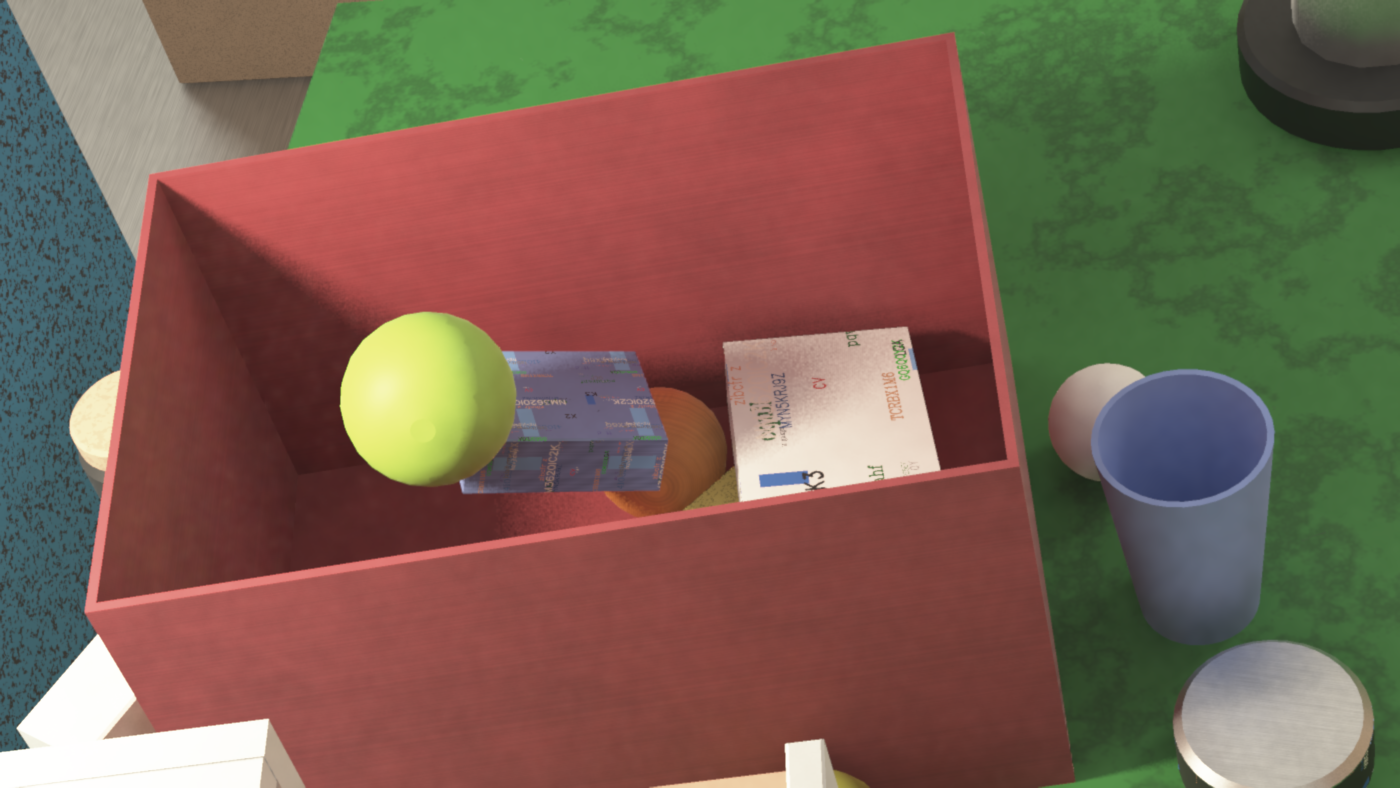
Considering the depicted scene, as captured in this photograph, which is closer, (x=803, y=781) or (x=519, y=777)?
(x=803, y=781)

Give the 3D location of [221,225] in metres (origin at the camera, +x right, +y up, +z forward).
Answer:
(-0.227, 0.080, 1.312)

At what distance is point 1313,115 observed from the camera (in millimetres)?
1443

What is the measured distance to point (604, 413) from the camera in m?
1.282

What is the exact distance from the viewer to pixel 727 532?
1.093 m

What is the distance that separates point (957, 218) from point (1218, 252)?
0.575 feet

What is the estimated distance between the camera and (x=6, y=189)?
5.783 ft

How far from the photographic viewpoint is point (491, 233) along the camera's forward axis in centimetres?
132.2

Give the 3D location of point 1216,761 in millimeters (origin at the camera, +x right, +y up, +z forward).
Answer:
(221, -157, 1180)

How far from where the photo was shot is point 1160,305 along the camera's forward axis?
1408 mm

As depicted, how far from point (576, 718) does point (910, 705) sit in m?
0.143

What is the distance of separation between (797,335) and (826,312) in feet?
0.070

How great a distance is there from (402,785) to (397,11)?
0.633 meters

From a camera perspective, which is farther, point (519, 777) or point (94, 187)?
point (94, 187)

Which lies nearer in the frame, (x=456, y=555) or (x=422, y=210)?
(x=456, y=555)

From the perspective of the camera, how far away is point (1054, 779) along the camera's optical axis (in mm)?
1227

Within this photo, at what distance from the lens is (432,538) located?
4.586 ft
